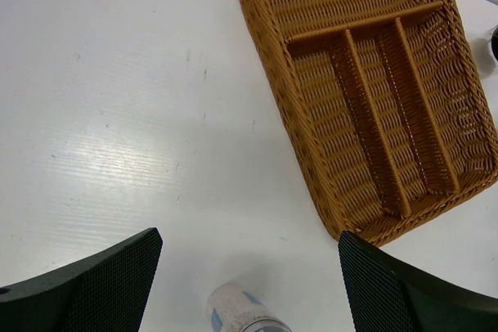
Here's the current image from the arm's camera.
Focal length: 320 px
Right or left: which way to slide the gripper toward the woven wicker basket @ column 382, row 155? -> Going by the photo, right.
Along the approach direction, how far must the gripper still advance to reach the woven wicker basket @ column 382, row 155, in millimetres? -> 231 mm from the fingertips.
